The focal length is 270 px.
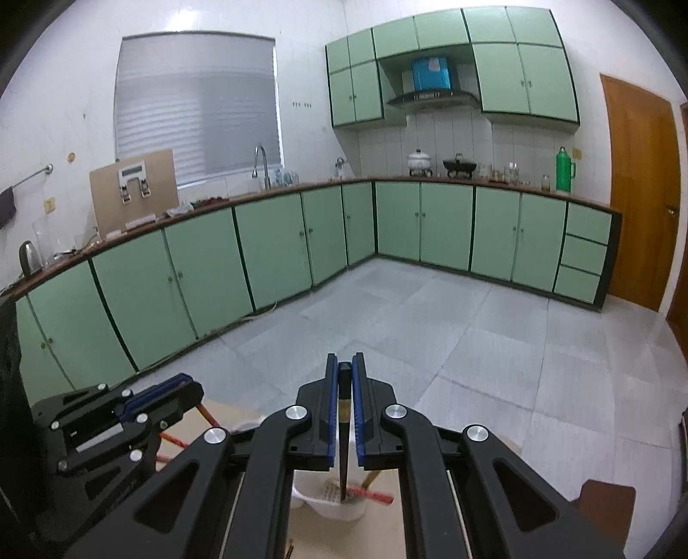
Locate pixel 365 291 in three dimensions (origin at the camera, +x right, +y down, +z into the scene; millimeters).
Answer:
(151, -13, 1892)

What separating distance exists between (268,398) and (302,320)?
0.622 meters

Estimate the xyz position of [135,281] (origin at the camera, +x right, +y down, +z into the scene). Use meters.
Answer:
(-1.040, -0.056, 1.008)

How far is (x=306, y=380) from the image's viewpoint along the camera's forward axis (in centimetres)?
113.0

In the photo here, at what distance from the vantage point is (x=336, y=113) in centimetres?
222.2

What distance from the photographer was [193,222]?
118.0 centimetres

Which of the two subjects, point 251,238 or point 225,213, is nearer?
point 225,213

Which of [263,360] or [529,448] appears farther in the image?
[263,360]

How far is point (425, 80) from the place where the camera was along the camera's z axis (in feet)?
5.394

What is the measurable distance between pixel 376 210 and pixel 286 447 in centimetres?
242.1

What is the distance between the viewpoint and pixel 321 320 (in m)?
1.582

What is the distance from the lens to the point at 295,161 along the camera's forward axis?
214.4cm

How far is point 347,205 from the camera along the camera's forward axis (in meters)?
2.036

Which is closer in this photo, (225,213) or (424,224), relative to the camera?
(225,213)

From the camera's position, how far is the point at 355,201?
210.4 cm

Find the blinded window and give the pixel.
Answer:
[198,107]

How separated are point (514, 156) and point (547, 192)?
653 millimetres

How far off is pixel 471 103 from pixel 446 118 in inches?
15.47
